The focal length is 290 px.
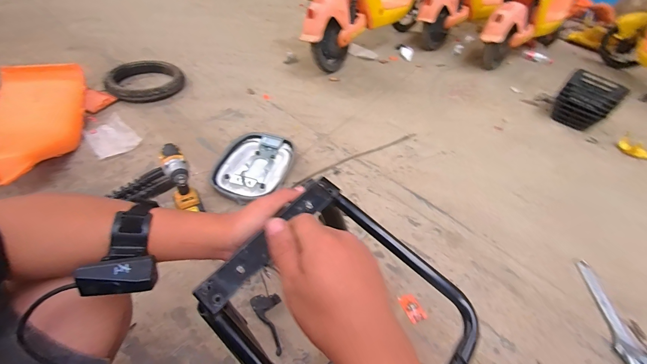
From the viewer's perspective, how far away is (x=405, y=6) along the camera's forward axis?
2.194 meters

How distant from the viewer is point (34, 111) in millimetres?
1156

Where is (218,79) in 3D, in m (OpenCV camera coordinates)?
(-0.660, -0.644, 1.786)

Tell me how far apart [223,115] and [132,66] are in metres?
0.588

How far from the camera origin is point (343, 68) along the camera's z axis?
189.1 cm

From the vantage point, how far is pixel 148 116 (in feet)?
4.433

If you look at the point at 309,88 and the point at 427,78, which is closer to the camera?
the point at 309,88

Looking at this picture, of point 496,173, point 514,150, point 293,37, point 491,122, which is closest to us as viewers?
point 496,173

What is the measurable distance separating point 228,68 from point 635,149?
2322 millimetres

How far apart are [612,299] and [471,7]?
220.1 centimetres

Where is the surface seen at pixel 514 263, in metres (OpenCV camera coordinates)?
(0.639, 0.273, 0.953)

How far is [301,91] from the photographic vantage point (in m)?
1.722

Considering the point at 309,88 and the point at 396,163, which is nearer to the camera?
the point at 396,163

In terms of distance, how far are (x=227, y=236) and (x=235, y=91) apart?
57.18 inches

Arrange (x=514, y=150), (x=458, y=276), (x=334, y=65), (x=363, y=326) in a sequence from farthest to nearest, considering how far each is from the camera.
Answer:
(x=334, y=65) → (x=514, y=150) → (x=458, y=276) → (x=363, y=326)

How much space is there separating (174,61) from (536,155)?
6.893ft

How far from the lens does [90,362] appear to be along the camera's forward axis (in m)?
0.344

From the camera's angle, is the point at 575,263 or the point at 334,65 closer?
the point at 575,263

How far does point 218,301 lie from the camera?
0.295 m

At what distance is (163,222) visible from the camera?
13.25 inches

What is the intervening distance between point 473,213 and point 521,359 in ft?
1.579

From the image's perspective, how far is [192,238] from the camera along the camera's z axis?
339 mm

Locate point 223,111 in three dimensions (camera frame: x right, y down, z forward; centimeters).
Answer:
(-50.4, -35.3, 143.3)
